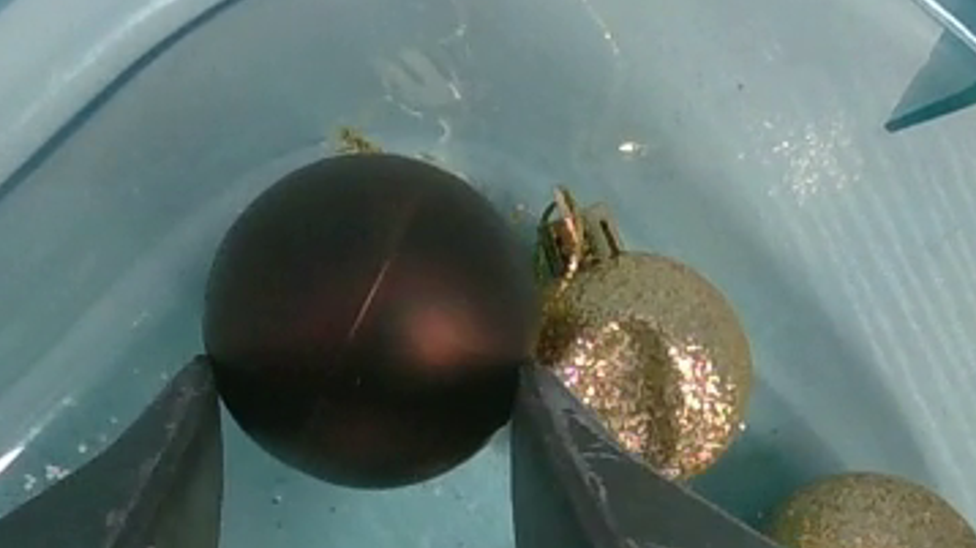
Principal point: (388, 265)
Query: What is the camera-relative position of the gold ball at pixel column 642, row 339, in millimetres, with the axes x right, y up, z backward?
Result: (38, -11, -161)
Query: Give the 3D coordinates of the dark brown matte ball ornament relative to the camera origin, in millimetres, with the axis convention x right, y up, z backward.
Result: (-2, -5, -129)
